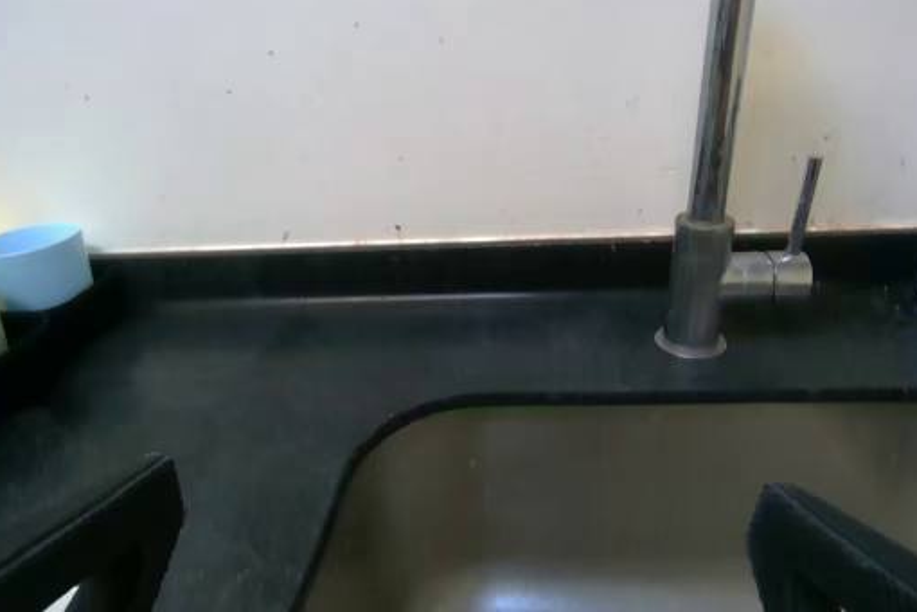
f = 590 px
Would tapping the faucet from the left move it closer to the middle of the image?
no
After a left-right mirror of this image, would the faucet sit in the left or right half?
left
